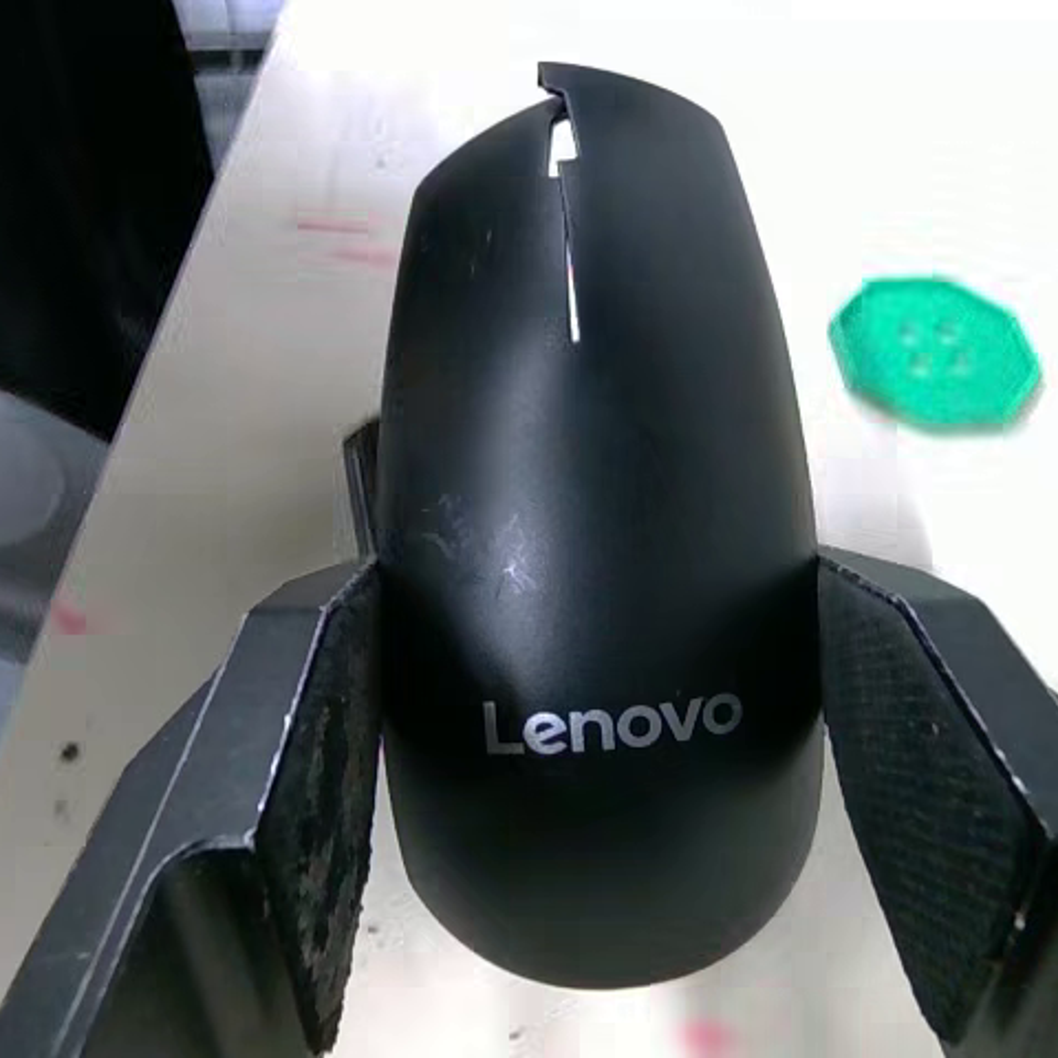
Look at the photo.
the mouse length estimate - 10.8 cm
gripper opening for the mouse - 5.0 cm
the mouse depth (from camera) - 8.7 cm
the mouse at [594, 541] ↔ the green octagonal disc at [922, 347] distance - 15.2 cm
